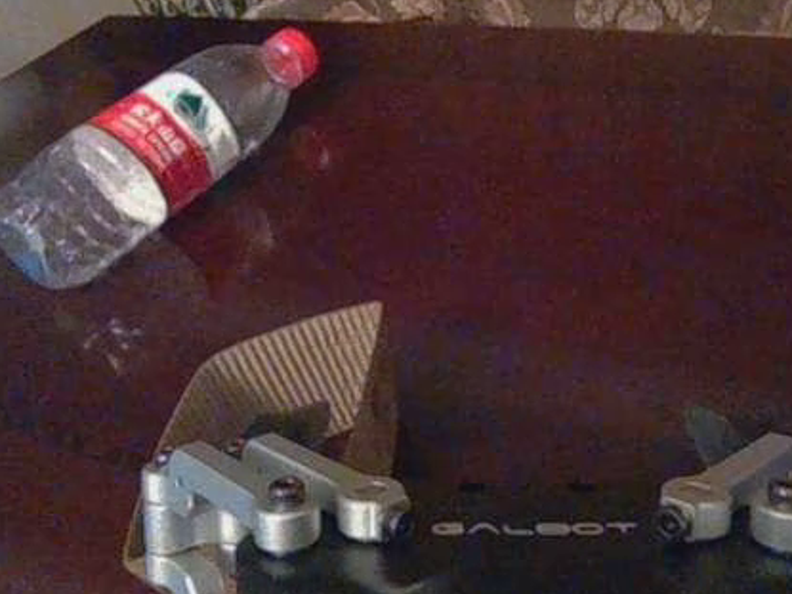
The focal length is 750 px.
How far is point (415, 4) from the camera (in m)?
1.33
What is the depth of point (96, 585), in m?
0.25
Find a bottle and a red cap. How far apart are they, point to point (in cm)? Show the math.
Bottle: at (126, 170), depth ≈ 36.9 cm
Red cap: at (287, 42), depth ≈ 46.0 cm
Difference across the image ≈ 10.5 cm
Depth difference = 46.0 − 36.9 = 9.1 cm
Distance = √(difference across the image² + depth difference²) = √(10.5² + 9.1²) = 13.9 cm
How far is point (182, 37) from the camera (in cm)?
61.8
